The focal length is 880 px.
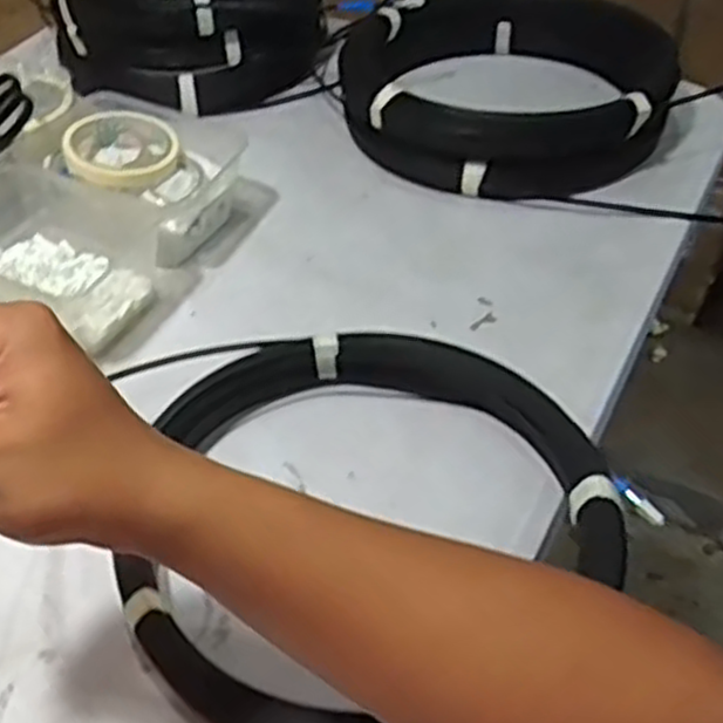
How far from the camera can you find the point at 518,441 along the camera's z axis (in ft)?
1.89

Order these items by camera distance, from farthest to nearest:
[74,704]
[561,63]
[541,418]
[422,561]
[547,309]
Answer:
[561,63] → [547,309] → [541,418] → [74,704] → [422,561]

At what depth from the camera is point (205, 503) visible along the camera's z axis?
12.28 inches

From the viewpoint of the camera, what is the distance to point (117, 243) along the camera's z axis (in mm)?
734

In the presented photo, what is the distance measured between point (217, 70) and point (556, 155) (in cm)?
33.3

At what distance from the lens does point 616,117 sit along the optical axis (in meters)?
0.73

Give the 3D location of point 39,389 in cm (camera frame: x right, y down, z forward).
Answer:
(-11.2, 1.0, 29.4)

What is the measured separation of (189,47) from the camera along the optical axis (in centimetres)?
81.9

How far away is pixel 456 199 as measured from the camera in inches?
29.76

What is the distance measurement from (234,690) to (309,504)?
0.14 m

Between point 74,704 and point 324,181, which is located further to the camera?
point 324,181

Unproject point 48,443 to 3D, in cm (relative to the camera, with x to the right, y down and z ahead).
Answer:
(-10.8, 2.8, 29.1)

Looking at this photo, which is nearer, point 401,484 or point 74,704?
point 74,704

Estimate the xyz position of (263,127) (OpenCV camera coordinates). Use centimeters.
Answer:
(-9.9, -22.9, 86.6)

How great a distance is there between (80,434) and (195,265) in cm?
42.8

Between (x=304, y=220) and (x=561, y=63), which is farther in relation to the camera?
(x=561, y=63)

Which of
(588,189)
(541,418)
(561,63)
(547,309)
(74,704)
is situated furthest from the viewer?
(561,63)

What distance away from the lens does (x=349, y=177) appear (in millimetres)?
795

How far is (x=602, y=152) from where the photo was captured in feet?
2.43

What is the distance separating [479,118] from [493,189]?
58 millimetres

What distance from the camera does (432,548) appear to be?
35.8 cm

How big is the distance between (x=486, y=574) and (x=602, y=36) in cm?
63.1

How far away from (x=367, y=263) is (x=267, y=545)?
41.4cm
